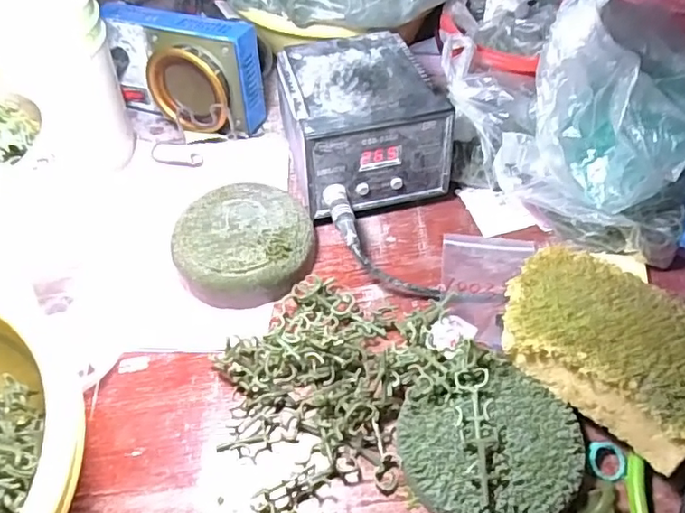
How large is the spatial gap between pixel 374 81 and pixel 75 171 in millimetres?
237

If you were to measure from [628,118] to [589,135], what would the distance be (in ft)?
0.087

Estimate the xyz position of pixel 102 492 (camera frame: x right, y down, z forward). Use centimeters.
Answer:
(-14.2, 14.0, 33.6)

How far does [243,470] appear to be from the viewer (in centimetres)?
34.3

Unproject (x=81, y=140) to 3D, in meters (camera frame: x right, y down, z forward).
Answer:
(-0.195, -0.087, 0.423)

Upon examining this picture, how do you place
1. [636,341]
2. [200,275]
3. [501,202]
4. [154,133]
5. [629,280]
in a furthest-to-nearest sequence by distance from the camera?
[154,133]
[501,202]
[200,275]
[629,280]
[636,341]

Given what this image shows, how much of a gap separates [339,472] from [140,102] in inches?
16.03

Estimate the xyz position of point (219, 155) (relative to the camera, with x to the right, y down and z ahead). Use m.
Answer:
(-0.113, -0.092, 0.519)

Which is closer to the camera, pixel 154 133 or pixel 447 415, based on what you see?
pixel 447 415

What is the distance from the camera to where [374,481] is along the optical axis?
0.335m

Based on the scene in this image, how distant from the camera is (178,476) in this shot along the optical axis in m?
0.341

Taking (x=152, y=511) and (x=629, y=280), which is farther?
(x=629, y=280)

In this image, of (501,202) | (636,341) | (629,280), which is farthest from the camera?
(501,202)

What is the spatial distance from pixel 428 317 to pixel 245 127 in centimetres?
25.4

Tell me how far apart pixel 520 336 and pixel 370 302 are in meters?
0.114

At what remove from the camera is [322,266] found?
43.9 centimetres

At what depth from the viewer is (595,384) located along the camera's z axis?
322mm

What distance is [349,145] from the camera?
0.415m

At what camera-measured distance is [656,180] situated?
390 millimetres

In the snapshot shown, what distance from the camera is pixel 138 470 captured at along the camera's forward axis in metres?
0.344

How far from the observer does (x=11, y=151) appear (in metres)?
0.341

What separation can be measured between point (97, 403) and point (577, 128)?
1.228 feet

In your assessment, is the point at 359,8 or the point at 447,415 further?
the point at 359,8
